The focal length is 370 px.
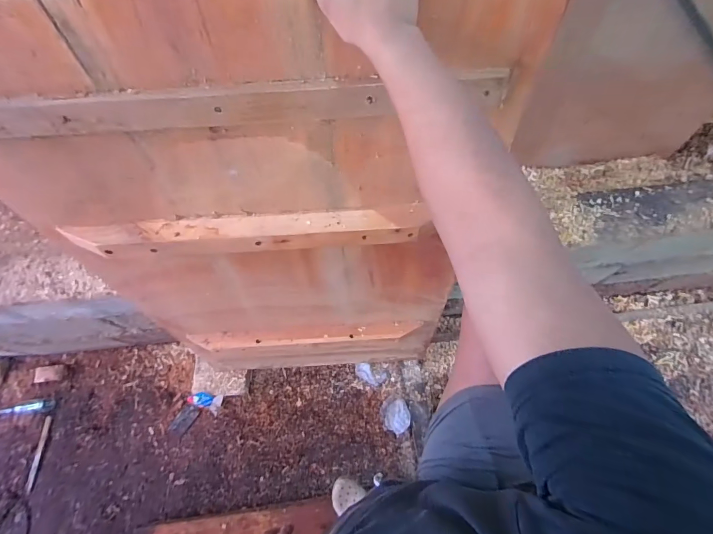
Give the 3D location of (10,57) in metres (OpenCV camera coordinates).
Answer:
(-0.377, -0.229, 0.402)

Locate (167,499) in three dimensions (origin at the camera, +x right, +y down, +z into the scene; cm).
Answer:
(-68.8, 84.9, 134.2)

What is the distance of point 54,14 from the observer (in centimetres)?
36.8

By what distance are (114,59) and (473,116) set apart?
1.281ft

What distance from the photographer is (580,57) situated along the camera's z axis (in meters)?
0.711

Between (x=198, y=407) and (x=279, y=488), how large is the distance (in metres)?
0.438

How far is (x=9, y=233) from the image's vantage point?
105.2cm

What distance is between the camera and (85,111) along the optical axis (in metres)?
0.445

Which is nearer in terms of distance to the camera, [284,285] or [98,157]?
[98,157]

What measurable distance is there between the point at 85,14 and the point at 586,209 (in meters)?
1.045

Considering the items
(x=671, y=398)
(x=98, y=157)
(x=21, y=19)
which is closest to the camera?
(x=671, y=398)

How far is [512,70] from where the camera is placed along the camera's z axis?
1.466 feet

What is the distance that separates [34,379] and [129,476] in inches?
22.15

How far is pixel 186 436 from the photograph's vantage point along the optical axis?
142.9 centimetres

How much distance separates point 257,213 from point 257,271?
0.200 meters

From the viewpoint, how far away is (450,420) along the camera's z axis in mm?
507

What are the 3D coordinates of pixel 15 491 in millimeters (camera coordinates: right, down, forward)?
(-1272, 836, 1374)

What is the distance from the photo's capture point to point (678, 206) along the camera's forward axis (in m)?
0.945

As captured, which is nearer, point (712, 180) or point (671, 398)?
point (671, 398)

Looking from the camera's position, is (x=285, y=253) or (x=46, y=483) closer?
(x=285, y=253)

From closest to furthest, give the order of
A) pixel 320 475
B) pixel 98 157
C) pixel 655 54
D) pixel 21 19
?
pixel 21 19, pixel 98 157, pixel 655 54, pixel 320 475

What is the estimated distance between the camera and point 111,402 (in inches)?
58.80

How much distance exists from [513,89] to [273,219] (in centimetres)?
40.9
